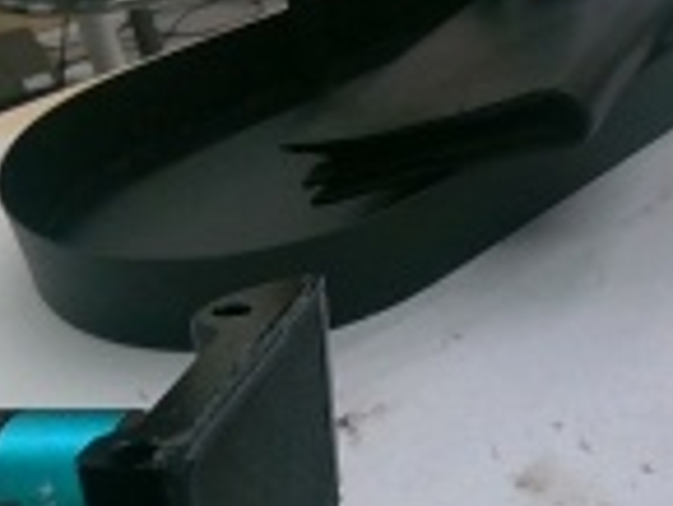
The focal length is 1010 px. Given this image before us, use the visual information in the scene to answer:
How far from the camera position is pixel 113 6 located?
1136mm

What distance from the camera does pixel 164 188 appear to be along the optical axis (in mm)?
379

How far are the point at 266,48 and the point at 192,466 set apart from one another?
0.355 m

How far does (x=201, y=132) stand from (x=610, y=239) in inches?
6.83

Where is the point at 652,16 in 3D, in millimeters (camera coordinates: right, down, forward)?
(110, -83, 345)

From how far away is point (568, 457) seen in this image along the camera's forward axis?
0.225 m

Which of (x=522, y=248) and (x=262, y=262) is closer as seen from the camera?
(x=262, y=262)

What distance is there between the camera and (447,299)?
0.289 metres

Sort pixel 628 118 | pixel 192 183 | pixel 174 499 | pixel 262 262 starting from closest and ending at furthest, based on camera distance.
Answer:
pixel 174 499 < pixel 262 262 < pixel 628 118 < pixel 192 183

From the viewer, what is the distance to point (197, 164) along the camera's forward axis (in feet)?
1.283

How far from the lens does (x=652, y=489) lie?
0.693 feet

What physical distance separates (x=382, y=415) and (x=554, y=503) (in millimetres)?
54

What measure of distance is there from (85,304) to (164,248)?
0.048 m

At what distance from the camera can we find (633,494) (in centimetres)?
21.1

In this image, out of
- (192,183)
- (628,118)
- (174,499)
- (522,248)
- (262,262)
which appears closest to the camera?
(174,499)

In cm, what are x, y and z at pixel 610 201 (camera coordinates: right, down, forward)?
(8.8, -1.7, 31.9)

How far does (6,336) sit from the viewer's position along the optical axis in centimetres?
31.6

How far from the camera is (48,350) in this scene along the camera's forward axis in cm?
30.5

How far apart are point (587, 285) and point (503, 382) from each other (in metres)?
0.047

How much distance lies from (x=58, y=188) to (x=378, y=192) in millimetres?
110

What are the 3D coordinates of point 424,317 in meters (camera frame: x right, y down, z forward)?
(0.025, 0.018, 0.283)

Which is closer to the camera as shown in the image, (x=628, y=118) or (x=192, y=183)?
(x=628, y=118)
